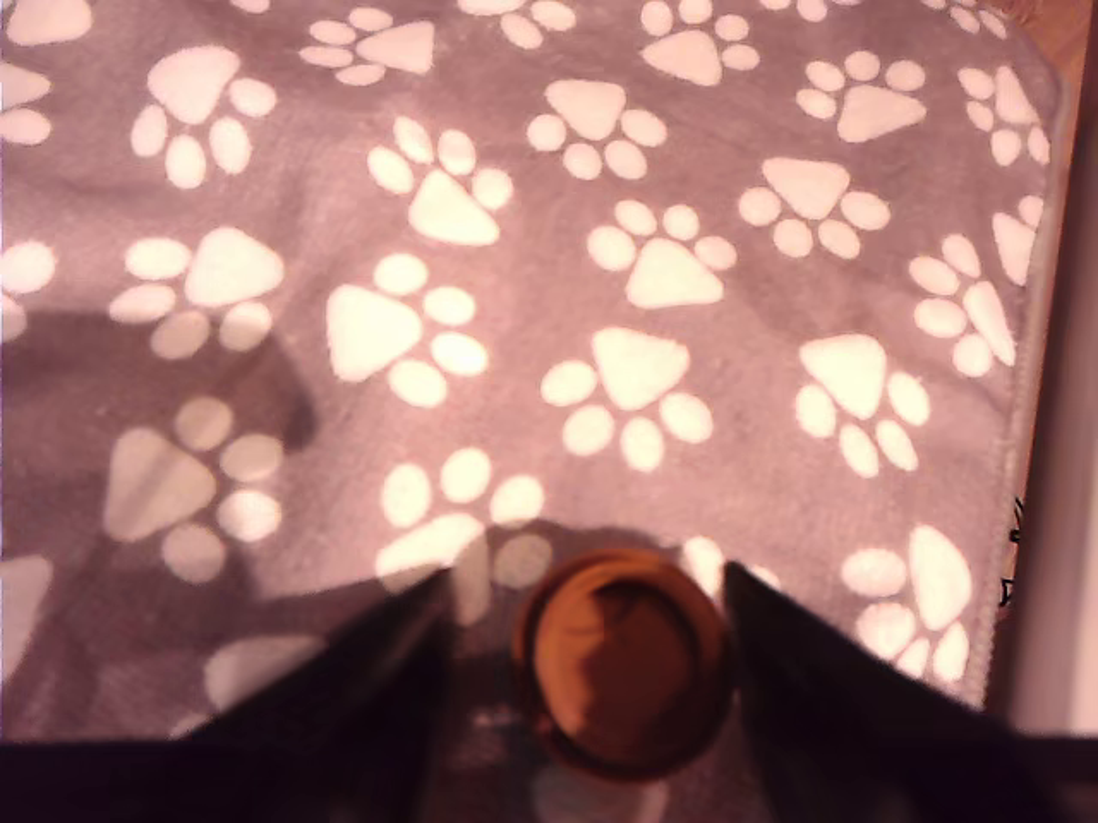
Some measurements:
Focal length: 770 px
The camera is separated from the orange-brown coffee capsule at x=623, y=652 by 10.4 centimetres.
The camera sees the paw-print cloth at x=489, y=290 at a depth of 15.9 centimetres.
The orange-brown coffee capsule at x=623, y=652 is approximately 2.9 centimetres in width.
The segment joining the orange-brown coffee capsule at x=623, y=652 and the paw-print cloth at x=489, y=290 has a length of 8.3 centimetres.
